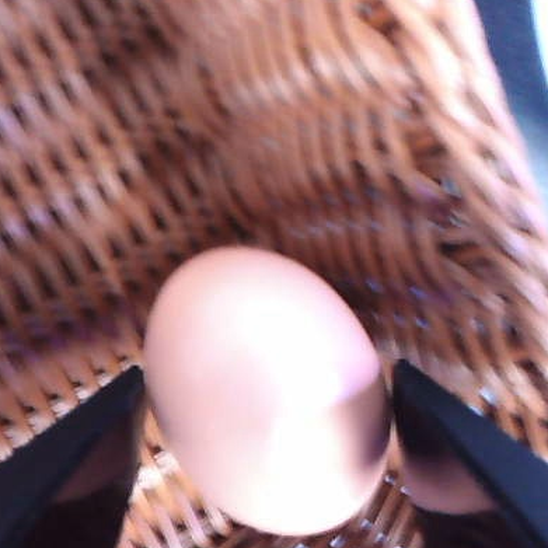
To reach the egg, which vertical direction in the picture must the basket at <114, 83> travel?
down

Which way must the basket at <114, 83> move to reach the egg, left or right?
right

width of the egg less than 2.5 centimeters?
no

